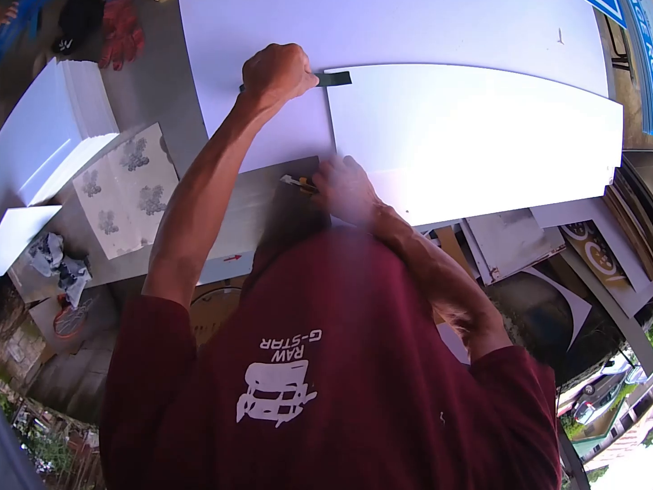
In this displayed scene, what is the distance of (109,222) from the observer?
52.8 centimetres

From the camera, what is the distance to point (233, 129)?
27.8 cm

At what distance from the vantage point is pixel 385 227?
0.415 m

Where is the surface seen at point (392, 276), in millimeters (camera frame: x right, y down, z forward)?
(79, 37, 324)

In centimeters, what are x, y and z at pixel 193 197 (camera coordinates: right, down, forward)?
(-14.5, -5.3, 27.5)

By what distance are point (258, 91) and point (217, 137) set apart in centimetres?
7.1

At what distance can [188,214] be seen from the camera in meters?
0.274

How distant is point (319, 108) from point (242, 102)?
0.196m

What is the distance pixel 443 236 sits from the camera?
4.356 ft

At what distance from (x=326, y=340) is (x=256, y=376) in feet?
0.221

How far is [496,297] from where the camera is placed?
3.588 ft

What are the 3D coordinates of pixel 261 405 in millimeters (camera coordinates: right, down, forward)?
(-49, 122, 181)

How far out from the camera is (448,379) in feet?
0.700

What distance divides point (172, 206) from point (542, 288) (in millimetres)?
1470

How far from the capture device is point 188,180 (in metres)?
0.280

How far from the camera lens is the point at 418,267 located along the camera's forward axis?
15.23 inches
